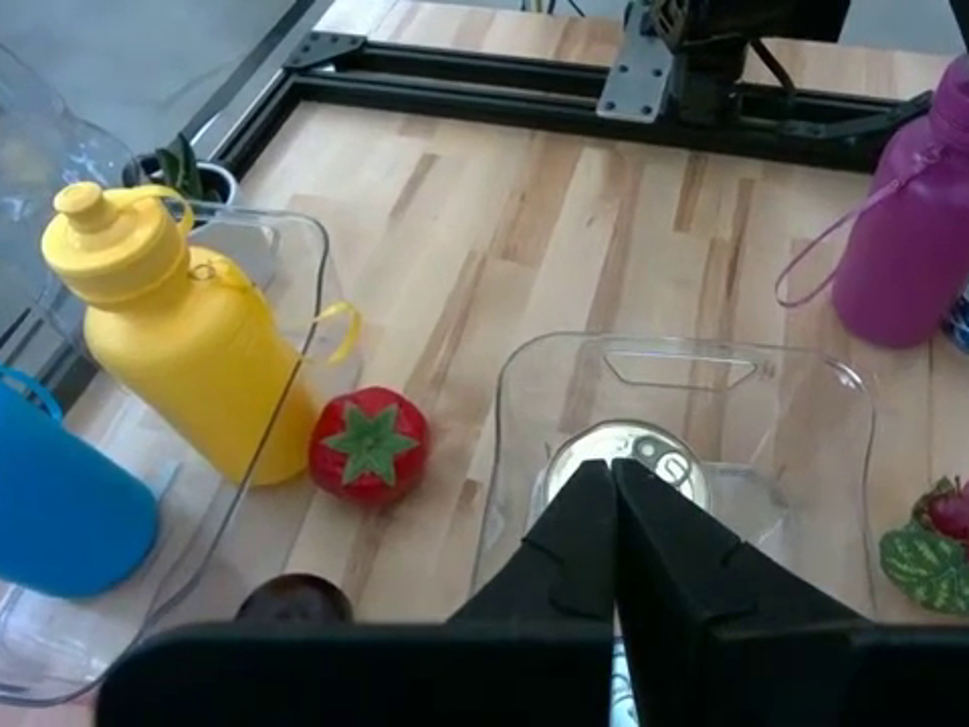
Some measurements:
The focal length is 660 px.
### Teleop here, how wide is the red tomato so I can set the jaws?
I'd estimate 5.9 cm.

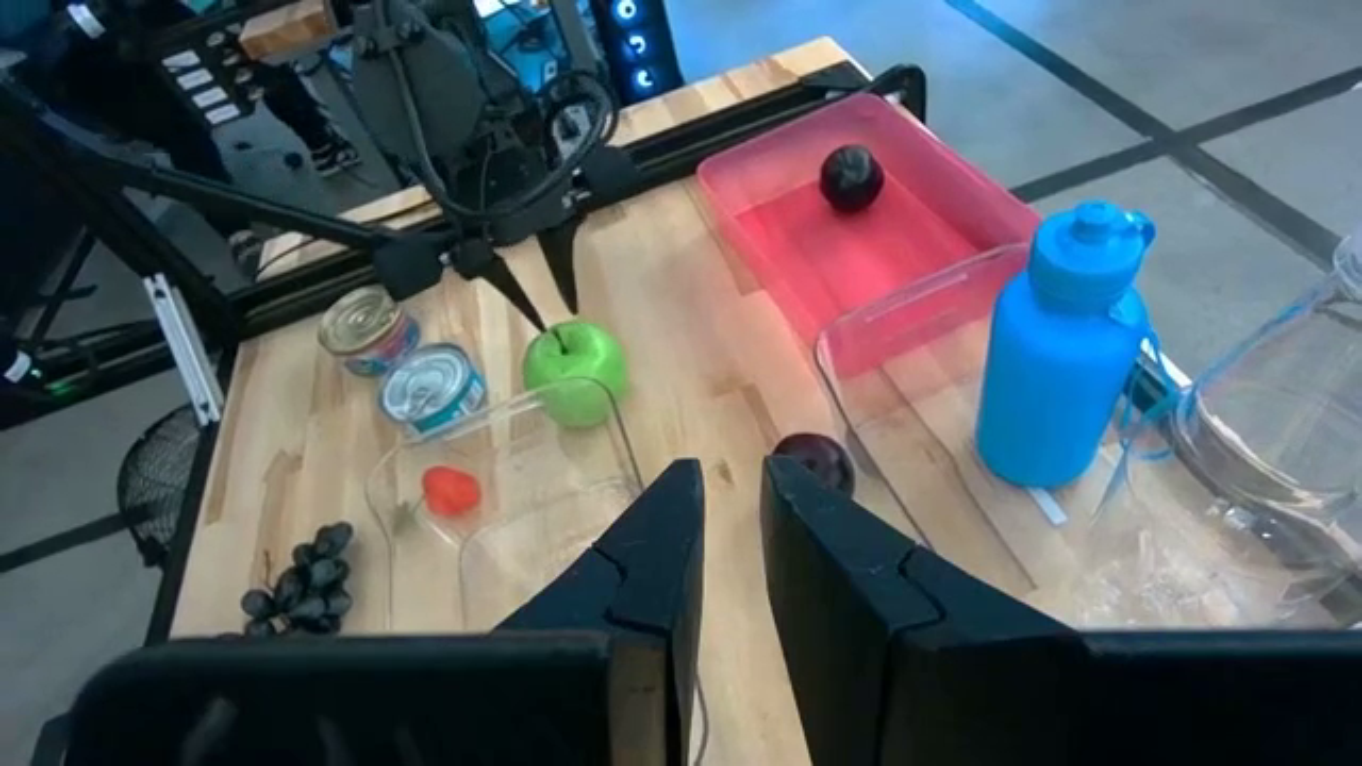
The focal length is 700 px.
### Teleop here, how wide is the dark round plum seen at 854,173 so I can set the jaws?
I'd estimate 5.3 cm.

